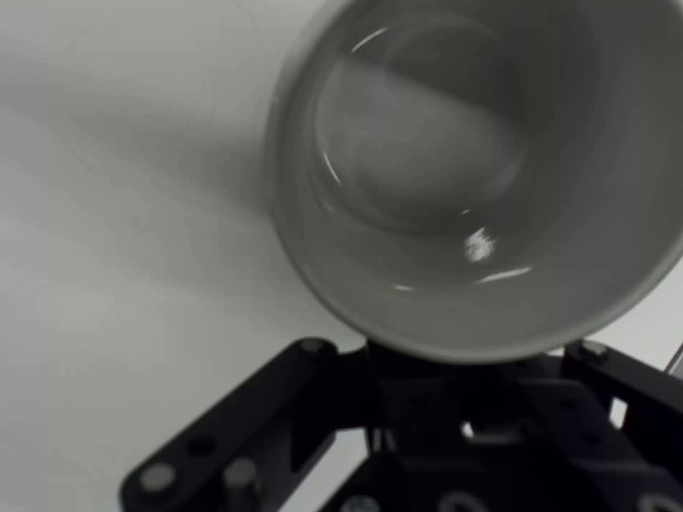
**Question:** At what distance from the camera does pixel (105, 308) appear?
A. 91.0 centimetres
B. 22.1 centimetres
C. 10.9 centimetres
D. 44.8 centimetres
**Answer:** B

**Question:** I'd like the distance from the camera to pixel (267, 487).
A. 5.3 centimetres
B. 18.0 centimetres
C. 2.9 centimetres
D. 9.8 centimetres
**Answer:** D

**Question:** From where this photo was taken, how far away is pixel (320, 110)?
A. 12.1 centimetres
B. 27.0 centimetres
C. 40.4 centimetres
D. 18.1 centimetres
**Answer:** D

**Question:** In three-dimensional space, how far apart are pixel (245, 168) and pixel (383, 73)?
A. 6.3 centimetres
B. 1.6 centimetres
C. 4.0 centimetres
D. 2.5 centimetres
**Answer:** A

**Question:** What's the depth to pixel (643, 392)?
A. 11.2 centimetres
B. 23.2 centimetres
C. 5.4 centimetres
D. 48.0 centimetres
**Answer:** A

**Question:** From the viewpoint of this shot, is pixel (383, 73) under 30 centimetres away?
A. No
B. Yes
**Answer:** B

